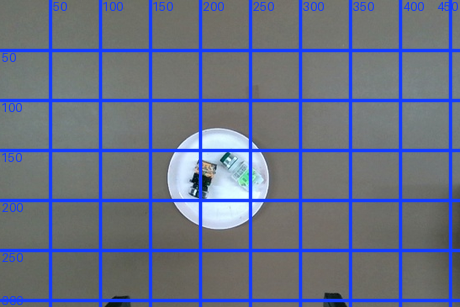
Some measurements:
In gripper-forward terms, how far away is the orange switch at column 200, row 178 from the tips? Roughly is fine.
423 millimeters
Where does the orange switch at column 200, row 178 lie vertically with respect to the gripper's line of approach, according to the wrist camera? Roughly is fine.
25 millimeters up
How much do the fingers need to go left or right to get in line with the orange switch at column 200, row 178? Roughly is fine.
78 millimeters to the left
